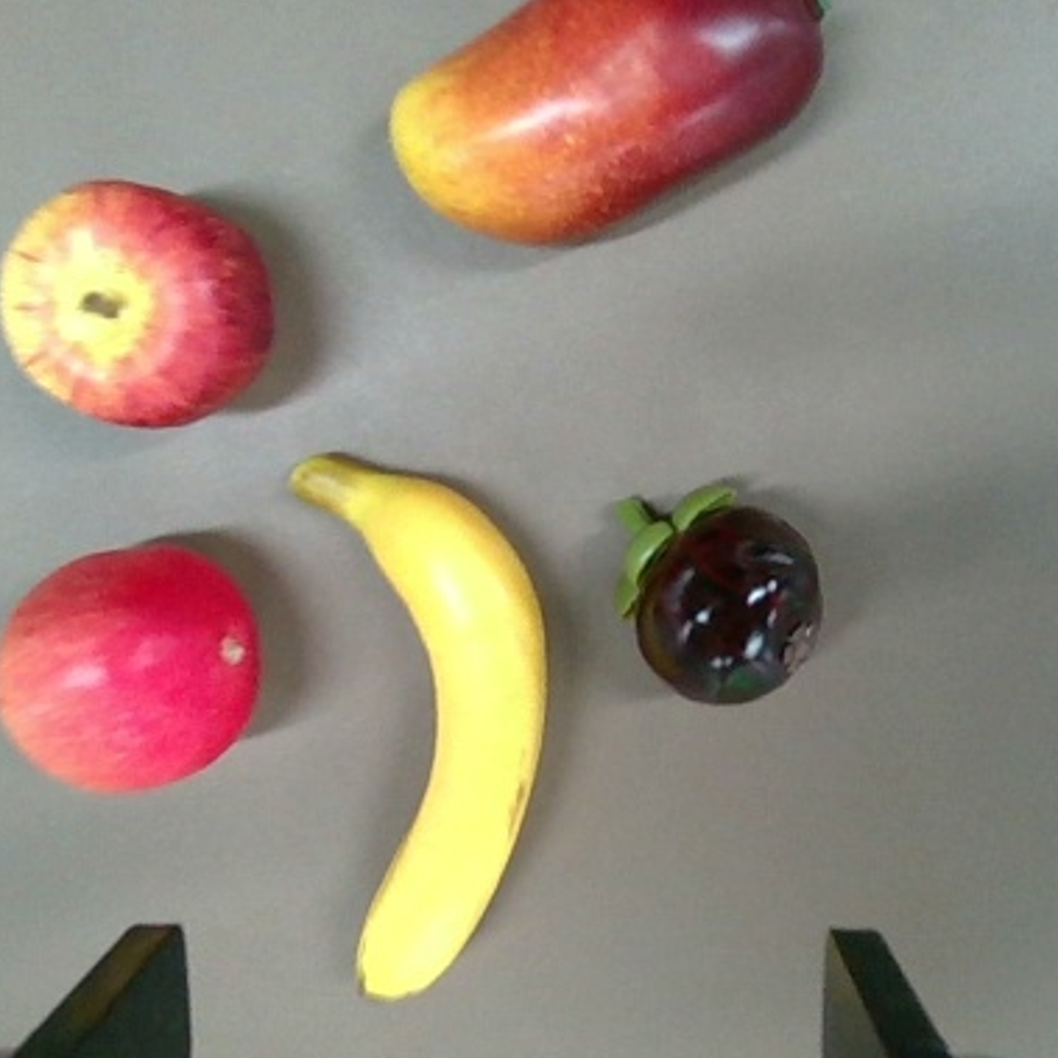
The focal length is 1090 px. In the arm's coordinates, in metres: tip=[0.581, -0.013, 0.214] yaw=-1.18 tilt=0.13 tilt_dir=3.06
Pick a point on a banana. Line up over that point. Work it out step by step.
Banana: at (464, 704)
Spot straight below the gripper: (578, 632)
Offset right in the image: about -0.034 m
Offset up in the image: about -0.014 m
Image right, in the arm's axes = (cos(yaw), sin(yaw)) = (cos(-1.18), sin(-1.18)) = (0.381, -0.925)
Image up, in the arm's axes = (-sin(yaw), cos(yaw)) = (0.925, 0.381)
Move = offset right * image right + offset up * image up = -0.034 * (0.381, -0.925) + (-0.014) * (0.925, 0.381) = (-0.026, 0.026) m
Goal = tip + move = (0.581, -0.013) + (-0.026, 0.026) = (0.555, 0.013) m
Length of the move = sqrt((-0.026)^2 + 0.026^2) = 0.037 m
Lined up already (within 0.02 m)? 0.037 >= 0.02, so no
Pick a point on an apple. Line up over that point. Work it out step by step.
Apple: at (132, 305)
Spot straight below the gripper: (578, 632)
Offset right in the image: about -0.115 m
Offset up in the image: about 0.109 m
Image right, in the arm's axes = (cos(yaw), sin(yaw)) = (cos(-1.18), sin(-1.18)) = (0.381, -0.925)
Image up, in the arm's axes = (-sin(yaw), cos(yaw)) = (0.925, 0.381)
Move = offset right * image right + offset up * image up = -0.115 * (0.381, -0.925) + 0.109 * (0.925, 0.381) = (0.057, 0.148) m
Goal = tip + move = (0.581, -0.013) + (0.057, 0.148) = (0.638, 0.135) m
Length of the move = sqrt(0.057^2 + 0.148^2) = 0.159 m
Lined up already (within 0.02 m)? 0.159 >= 0.02, so no
